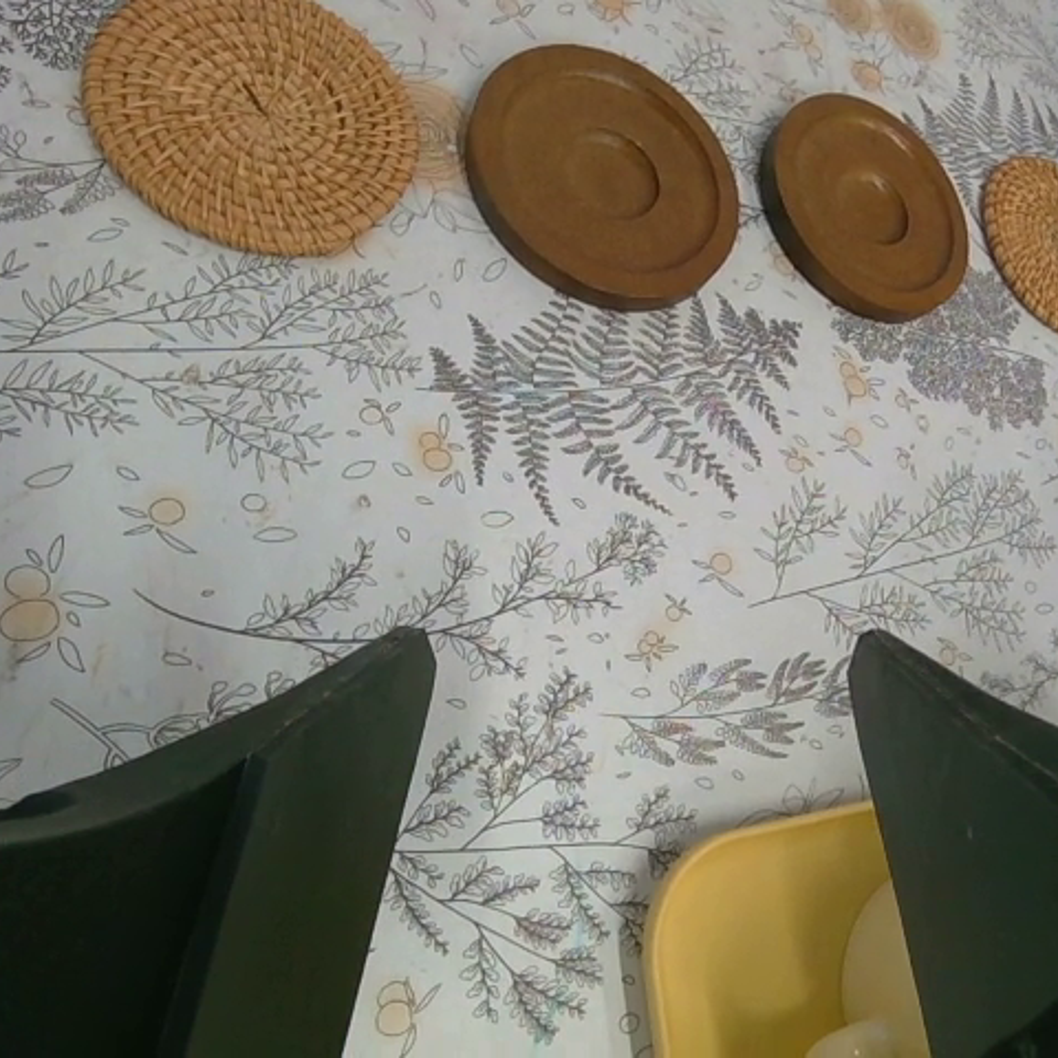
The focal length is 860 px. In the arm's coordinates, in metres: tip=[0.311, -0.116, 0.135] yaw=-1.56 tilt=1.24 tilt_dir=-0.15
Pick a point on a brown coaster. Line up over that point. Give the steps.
Brown coaster: pixel (254, 120)
Spot straight below the gripper: (464, 723)
Offset right in the picture: about -0.085 m
Offset up in the picture: about 0.184 m
Picture right, in the arm's axes = (cos(yaw), sin(yaw)) = (cos(-1.56), sin(-1.56)) = (0.011, -1.000)
Picture up, in the arm's axes = (-sin(yaw), cos(yaw)) = (1.000, 0.011)
Move = offset right * picture right + offset up * picture up = -0.085 * (0.011, -1.000) + 0.184 * (1.000, 0.011) = (0.183, 0.087) m
Goal = tip + move = (0.311, -0.116) + (0.183, 0.087) = (0.494, -0.029) m
Distance to move = sqrt(0.183^2 + 0.087^2) = 0.203 m
Lined up before moving (within 0.02 m)? 0.203 >= 0.02, so no
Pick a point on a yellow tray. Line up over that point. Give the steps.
Yellow tray: pixel (754, 913)
Spot straight below the gripper: (464, 723)
Offset right in the picture: about 0.097 m
Offset up in the picture: about -0.056 m
Picture right, in the arm's axes = (cos(yaw), sin(yaw)) = (cos(-1.56), sin(-1.56)) = (0.011, -1.000)
Picture up, in the arm's axes = (-sin(yaw), cos(yaw)) = (1.000, 0.011)
Move = offset right * picture right + offset up * picture up = 0.097 * (0.011, -1.000) + (-0.056) * (1.000, 0.011) = (-0.055, -0.098) m
Goal = tip + move = (0.311, -0.116) + (-0.055, -0.098) = (0.256, -0.214) m
Distance to move = sqrt((-0.055)^2 + (-0.098)^2) = 0.112 m
Lined up before moving (within 0.02 m)? 0.112 >= 0.02, so no
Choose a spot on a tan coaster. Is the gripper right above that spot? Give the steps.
Tan coaster: pixel (1054, 236)
Spot straight below the gripper: (464, 723)
Offset right in the picture: about 0.285 m
Offset up in the picture: about 0.263 m
Picture right, in the arm's axes = (cos(yaw), sin(yaw)) = (cos(-1.56), sin(-1.56)) = (0.011, -1.000)
Picture up, in the arm's axes = (-sin(yaw), cos(yaw)) = (1.000, 0.011)
Move = offset right * picture right + offset up * picture up = 0.285 * (0.011, -1.000) + 0.263 * (1.000, 0.011) = (0.266, -0.282) m
Goal = tip + move = (0.311, -0.116) + (0.266, -0.282) = (0.577, -0.398) m
Distance to move = sqrt(0.266^2 + (-0.282)^2) = 0.388 m
Lined up (within 0.02 m)? 0.388 >= 0.02, so no
